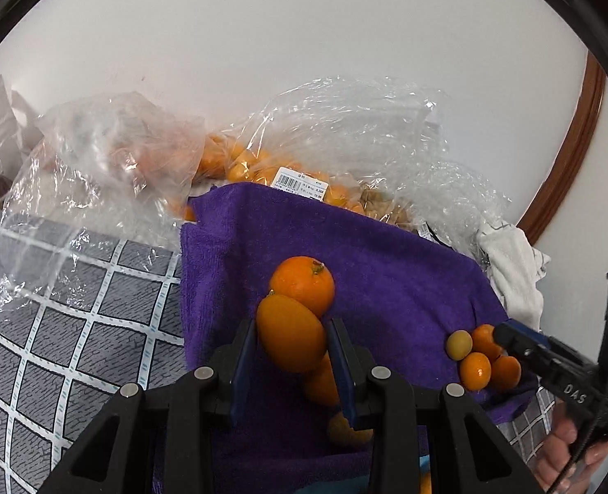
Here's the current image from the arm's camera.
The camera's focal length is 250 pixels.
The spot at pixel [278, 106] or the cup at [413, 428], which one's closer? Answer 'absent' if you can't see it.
absent
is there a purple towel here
yes
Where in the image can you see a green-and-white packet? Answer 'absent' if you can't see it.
absent
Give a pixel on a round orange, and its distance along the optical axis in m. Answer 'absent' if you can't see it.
[303, 284], 0.150 m
